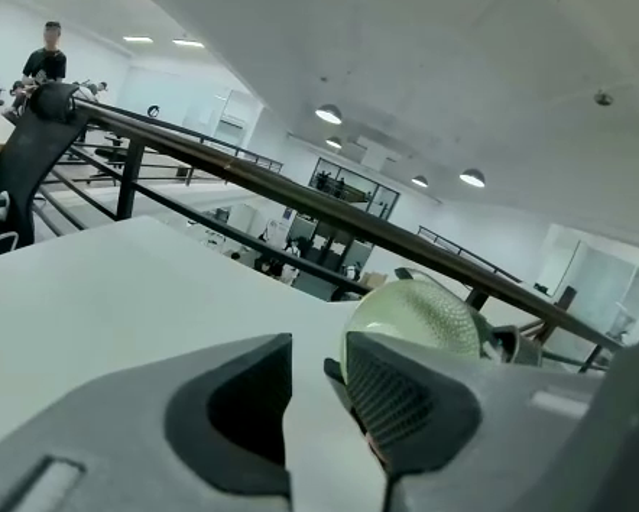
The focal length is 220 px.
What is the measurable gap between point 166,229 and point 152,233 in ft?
0.170

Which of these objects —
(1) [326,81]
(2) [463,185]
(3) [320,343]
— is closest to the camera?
(3) [320,343]

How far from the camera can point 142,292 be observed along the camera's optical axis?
1.066ft

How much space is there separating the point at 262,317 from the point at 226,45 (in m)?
3.506

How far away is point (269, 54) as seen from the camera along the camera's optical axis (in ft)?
8.737

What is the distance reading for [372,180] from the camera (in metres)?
6.446

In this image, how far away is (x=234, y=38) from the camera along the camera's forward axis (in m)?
1.977

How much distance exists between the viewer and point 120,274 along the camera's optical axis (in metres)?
0.328

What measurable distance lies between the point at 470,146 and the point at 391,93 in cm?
223.3

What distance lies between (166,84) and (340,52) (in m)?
4.313

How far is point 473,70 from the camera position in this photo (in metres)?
2.162

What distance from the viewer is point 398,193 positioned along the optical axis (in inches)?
257.82

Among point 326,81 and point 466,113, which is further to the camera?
point 326,81

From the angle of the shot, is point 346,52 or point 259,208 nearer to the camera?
point 346,52

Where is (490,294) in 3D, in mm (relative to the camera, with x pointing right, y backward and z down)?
(597, -652, 148)

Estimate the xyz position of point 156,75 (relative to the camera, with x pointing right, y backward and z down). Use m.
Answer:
(-4.131, -3.604, -4.376)

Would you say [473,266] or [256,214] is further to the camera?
[256,214]

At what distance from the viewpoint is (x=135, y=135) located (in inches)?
22.89

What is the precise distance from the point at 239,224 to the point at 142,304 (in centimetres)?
683.6

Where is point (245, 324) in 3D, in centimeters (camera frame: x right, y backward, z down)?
(-13.7, -38.9, 12.9)

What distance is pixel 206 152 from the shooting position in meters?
0.588

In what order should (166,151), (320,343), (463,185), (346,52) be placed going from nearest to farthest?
(320,343)
(166,151)
(346,52)
(463,185)

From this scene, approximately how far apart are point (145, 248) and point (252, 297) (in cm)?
27.4
